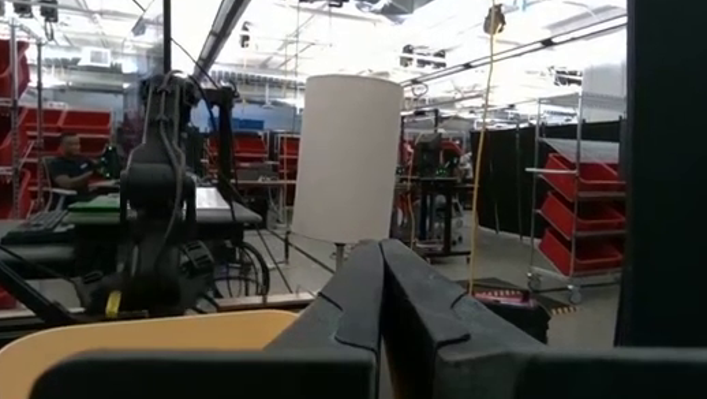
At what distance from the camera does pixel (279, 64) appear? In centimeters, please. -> 485.8 cm
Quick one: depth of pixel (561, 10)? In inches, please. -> 164.9 in
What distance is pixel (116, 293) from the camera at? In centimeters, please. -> 56.7 cm
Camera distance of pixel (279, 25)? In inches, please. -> 186.2 in
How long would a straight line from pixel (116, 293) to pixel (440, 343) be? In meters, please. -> 0.608 m
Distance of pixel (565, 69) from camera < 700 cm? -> Yes
